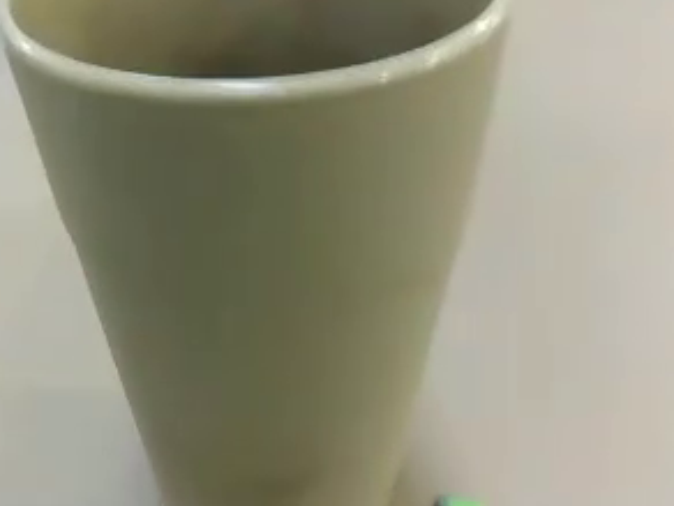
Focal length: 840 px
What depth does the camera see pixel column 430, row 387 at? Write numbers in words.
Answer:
Twenty-seven centimetres.
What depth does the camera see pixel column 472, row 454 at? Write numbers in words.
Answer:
Twenty-five centimetres.
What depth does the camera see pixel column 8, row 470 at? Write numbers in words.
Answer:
Twenty-four centimetres.
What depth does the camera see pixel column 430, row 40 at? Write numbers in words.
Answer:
Sixteen centimetres.
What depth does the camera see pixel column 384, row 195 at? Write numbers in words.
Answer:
Twelve centimetres.
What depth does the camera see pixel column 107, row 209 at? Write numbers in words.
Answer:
Twelve centimetres.
